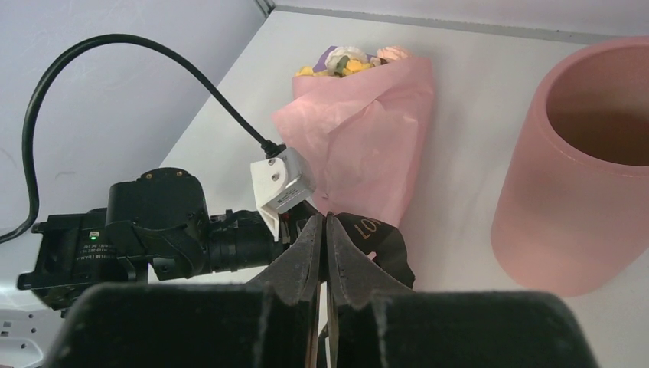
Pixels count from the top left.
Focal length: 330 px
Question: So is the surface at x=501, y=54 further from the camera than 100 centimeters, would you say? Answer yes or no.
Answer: no

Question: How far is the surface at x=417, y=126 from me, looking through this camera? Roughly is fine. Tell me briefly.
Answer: About 44 centimeters.

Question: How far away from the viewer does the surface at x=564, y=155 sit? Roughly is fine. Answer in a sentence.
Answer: I'd say 17 centimeters.

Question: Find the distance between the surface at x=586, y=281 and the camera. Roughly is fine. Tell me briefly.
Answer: 30 centimeters or so.

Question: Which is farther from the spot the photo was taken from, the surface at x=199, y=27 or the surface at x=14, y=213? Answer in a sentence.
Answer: The surface at x=199, y=27 is more distant.

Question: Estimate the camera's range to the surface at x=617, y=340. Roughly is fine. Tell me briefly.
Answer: Somewhere near 33 centimeters.

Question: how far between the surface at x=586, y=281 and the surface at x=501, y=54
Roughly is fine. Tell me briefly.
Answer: 38 centimeters

